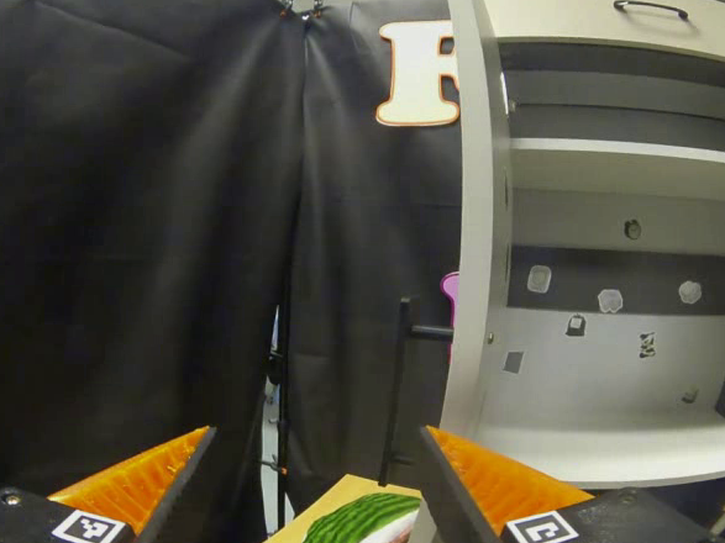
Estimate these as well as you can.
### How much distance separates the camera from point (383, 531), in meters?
0.474 meters.

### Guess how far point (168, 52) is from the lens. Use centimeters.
44.6 centimeters.

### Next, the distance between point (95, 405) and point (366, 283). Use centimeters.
51.5 centimeters.

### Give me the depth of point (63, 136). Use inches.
13.3 inches.

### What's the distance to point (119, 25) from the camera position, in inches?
14.2 inches.

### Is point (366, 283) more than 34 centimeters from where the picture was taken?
Yes.

